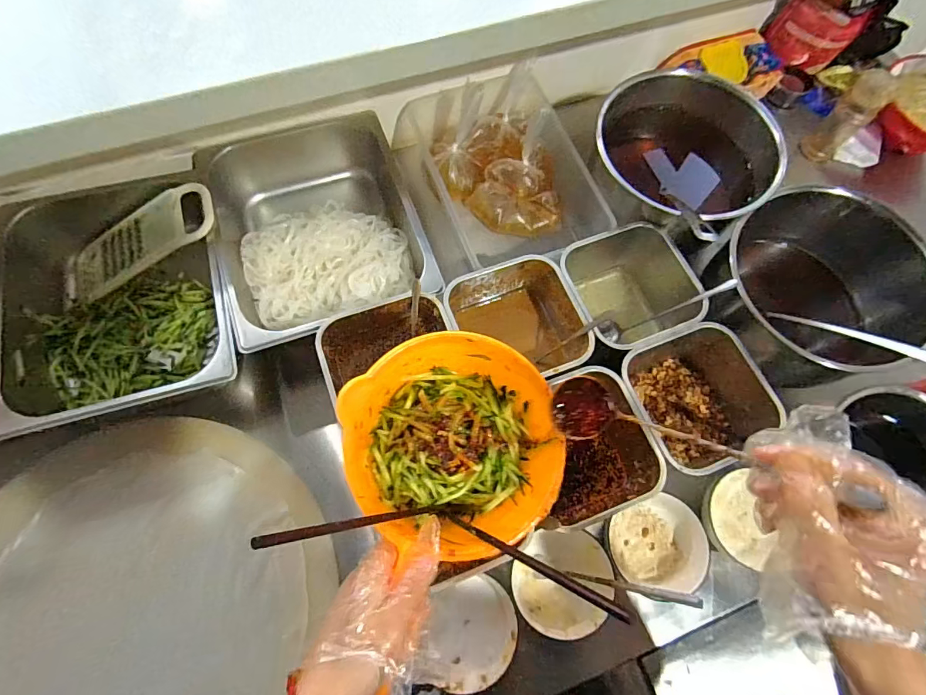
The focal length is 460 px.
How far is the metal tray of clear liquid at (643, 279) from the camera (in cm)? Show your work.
Edge pixels: (579, 307), (687, 261)
Physical size ≈ 16.5 cm
Size in pixels = √((687 − 579)² + (307 − 261)²) = 117 px
Depth = focal length × physical size ÷ size in pixels = 460 × 16.5 ÷ 117 = 64.9 cm
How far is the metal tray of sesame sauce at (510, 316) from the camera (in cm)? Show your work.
Edge pixels: (447, 321), (585, 321)
Physical size ≈ 18.2 cm
Size in pixels = 585 − 447 = 138 px
Depth = focal length × physical size ÷ size in pixels = 460 × 18.2 ÷ 138 = 60.7 cm
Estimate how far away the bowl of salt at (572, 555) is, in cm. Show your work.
Edge pixels: (562, 530), (562, 641)
Physical size ≈ 12.9 cm
Size in pixels = 641 − 530 = 111 px
Depth = focal length × physical size ÷ size in pixels = 460 × 12.9 ÷ 111 = 53.5 cm
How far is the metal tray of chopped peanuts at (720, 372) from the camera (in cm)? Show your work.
Edge pixels: (656, 342), (729, 466)
Physical size ≈ 18.3 cm
Size in pixels = √((729 − 656)² + (466 − 342)²) = 144 px
Depth = focal length × physical size ÷ size in pixels = 460 × 18.3 ÷ 144 = 58.5 cm
